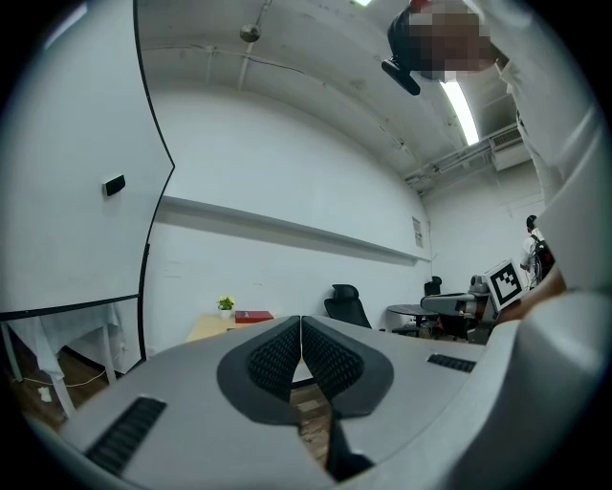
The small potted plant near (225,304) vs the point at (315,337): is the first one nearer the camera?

No

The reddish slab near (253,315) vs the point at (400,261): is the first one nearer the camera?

Yes

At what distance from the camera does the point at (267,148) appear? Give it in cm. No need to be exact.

Maybe 115 centimetres.

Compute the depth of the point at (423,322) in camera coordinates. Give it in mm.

Its depth is about 1660 millimetres.

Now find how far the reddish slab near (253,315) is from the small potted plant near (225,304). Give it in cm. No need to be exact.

Roughly 20 centimetres.

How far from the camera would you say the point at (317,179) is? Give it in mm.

Somewhere near 1340 millimetres.

